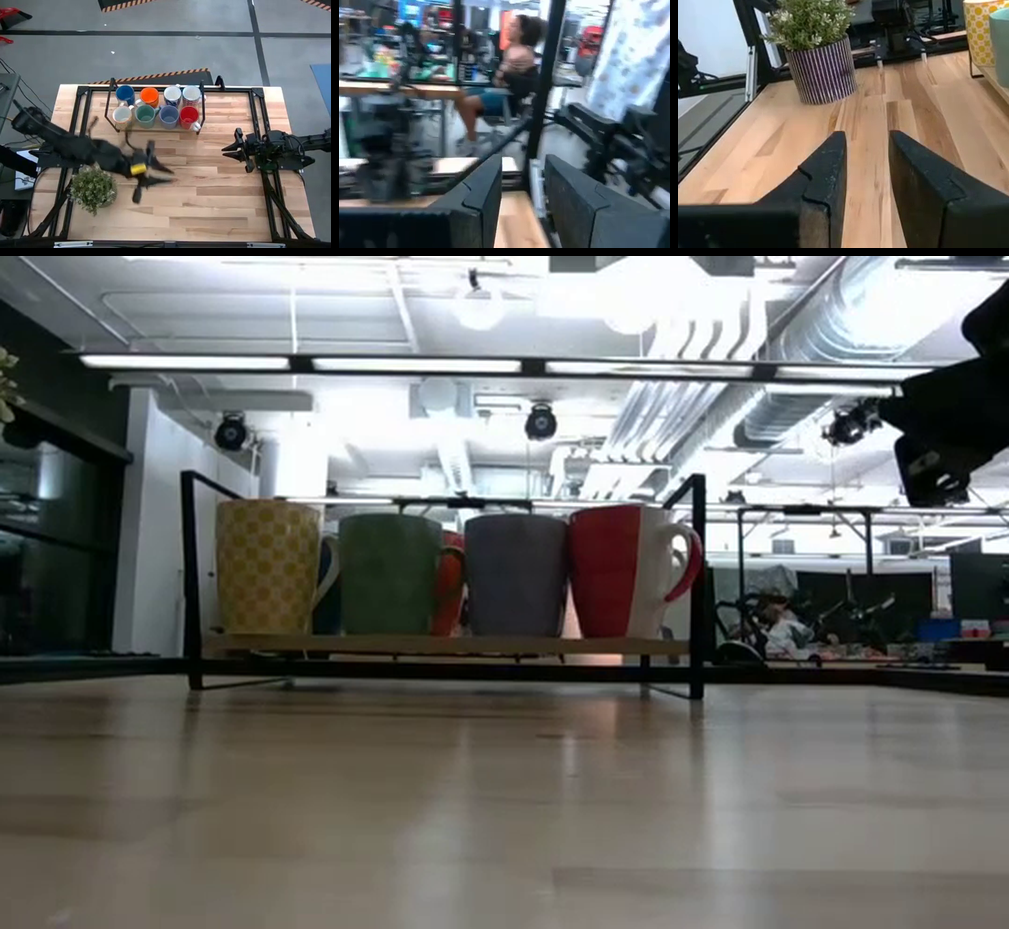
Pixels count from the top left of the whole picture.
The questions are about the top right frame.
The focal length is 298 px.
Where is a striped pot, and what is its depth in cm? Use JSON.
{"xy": [821, 71], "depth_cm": 57.4}
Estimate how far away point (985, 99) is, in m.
0.481
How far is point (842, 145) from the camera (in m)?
0.090
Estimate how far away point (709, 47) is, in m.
2.876
